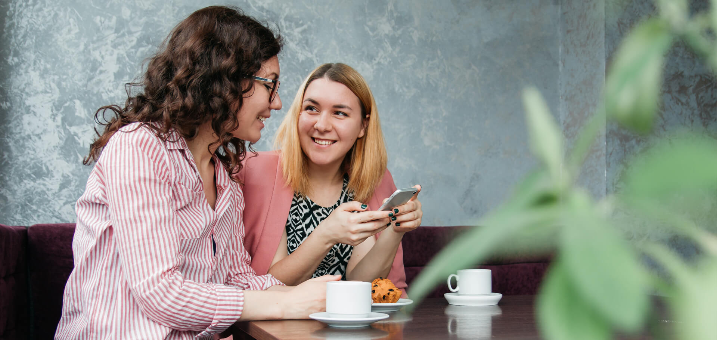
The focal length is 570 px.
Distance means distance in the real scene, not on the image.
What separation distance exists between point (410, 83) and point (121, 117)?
5.32 ft

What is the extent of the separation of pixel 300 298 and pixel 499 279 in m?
1.42

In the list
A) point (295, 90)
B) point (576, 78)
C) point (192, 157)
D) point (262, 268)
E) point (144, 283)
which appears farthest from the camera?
point (576, 78)

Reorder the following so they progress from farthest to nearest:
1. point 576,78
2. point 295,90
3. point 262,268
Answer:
point 576,78
point 295,90
point 262,268

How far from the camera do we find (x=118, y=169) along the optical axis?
1.09 m

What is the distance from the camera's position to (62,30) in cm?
209

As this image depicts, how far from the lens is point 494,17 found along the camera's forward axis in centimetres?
290

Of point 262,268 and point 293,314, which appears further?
point 262,268

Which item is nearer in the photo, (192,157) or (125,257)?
(125,257)

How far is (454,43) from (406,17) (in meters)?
0.28

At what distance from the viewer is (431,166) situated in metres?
2.72

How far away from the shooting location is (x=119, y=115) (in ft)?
4.35

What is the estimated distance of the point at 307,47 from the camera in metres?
2.51

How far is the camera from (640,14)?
2.64 m

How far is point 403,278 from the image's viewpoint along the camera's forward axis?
6.31 feet

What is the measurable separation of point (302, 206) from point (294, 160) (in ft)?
0.48

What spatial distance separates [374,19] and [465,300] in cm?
166

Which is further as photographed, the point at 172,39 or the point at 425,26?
the point at 425,26

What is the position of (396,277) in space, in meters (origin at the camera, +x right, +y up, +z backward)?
(0.13, -0.36, -1.90)

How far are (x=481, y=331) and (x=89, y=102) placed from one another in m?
1.77

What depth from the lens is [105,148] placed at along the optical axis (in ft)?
3.78

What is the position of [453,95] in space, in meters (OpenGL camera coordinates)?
(0.47, 0.37, -2.79)

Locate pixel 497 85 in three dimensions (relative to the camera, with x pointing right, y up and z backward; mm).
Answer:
(708, 429, -2893)
